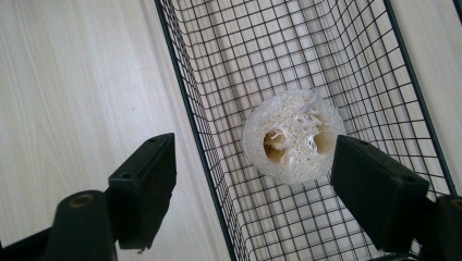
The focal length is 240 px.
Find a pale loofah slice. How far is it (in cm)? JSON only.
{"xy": [294, 126], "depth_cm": 14.8}
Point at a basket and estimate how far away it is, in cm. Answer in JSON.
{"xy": [254, 48], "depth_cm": 23.4}
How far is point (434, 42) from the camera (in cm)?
22.5
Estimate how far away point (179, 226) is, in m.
0.233
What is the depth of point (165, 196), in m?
0.084
